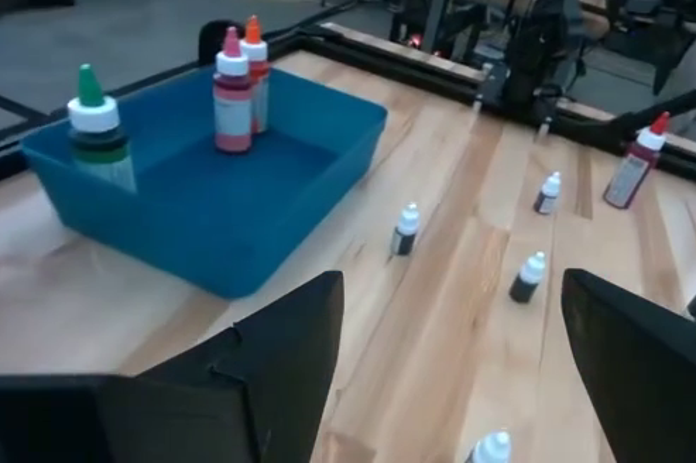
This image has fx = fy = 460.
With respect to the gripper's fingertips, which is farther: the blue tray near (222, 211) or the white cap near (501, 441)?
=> The blue tray.
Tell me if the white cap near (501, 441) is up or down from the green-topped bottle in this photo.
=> Down.
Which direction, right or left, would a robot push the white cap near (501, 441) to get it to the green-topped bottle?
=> Left.
